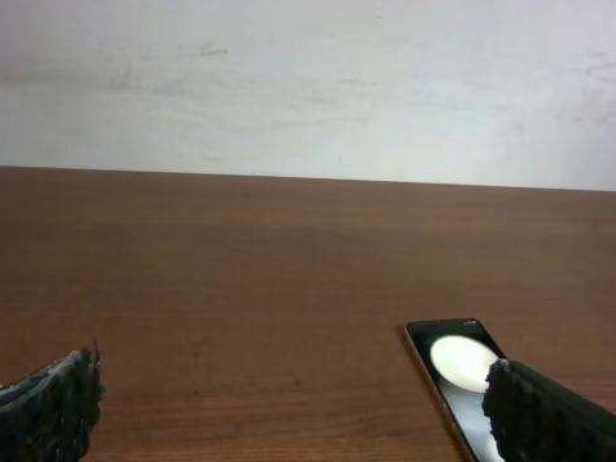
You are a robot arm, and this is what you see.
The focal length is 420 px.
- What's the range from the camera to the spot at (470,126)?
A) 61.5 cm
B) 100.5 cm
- A
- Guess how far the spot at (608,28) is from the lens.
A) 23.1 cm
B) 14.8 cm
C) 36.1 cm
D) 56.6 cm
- D
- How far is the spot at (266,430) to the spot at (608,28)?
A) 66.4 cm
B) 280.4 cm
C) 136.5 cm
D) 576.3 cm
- A
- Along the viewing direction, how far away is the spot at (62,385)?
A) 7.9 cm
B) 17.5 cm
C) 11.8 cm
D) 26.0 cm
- A
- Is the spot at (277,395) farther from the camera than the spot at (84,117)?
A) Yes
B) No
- B
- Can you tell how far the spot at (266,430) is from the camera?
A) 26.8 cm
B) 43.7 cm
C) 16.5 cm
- A
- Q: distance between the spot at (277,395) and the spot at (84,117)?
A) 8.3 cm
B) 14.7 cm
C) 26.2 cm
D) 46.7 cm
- D
